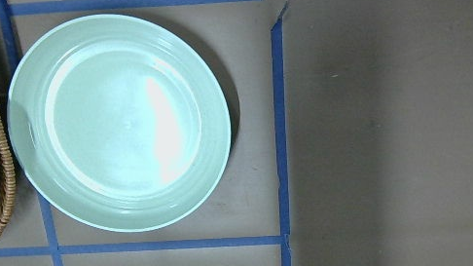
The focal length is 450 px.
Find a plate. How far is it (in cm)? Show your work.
Position in the image: (119, 122)
Endpoints: (9, 123), (230, 123)
Size in the image = 230 - 9 = 221 px
True size ~ 19.6 cm
Depth = focal length * true size / size in the image = 450 * 19.6 / 221 = 39.9 cm
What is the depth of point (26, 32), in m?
0.396
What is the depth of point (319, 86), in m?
0.412
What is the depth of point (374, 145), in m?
0.429
